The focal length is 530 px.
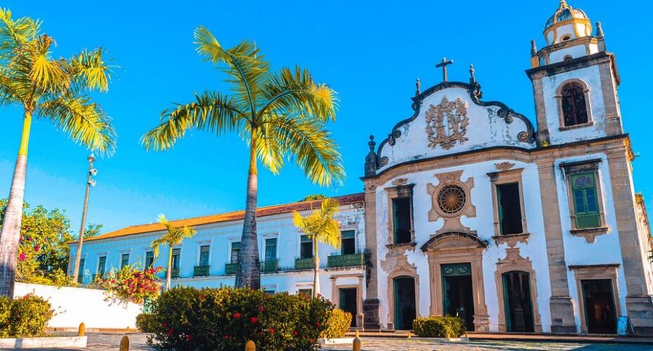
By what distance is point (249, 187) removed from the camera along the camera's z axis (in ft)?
35.3

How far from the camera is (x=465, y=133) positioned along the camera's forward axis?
21906 mm

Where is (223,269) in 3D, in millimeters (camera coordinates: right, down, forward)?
(-5602, 5143, 28688)

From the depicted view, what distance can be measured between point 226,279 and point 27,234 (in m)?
11.8

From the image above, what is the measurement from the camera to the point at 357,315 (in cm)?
2298

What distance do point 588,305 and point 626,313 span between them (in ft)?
4.20

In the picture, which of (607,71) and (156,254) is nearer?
(607,71)

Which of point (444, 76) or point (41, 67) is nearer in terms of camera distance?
point (41, 67)

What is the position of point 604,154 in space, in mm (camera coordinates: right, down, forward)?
(9974, -769, 18922)

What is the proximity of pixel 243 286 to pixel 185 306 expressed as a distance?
1.27 m

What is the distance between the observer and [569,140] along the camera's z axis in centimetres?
1980

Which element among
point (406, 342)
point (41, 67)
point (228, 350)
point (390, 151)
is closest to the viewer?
point (228, 350)

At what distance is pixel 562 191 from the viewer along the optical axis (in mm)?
19438

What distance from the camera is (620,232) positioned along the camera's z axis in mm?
18031

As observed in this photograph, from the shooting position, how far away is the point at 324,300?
991 cm

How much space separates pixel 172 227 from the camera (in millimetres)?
26984

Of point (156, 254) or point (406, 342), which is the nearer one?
point (406, 342)

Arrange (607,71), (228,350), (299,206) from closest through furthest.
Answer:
(228,350)
(607,71)
(299,206)

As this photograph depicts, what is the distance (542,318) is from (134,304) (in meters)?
16.2

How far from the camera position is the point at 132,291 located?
71.5ft

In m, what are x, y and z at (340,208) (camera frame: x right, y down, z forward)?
(0.65, 1.59, 25.17)

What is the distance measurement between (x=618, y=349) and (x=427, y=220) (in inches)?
377

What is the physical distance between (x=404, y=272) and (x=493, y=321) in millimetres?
4053
